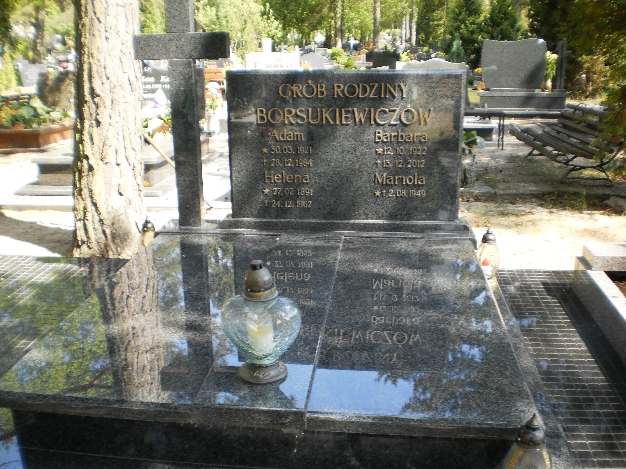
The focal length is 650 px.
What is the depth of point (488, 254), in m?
3.124
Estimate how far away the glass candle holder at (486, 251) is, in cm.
318.1
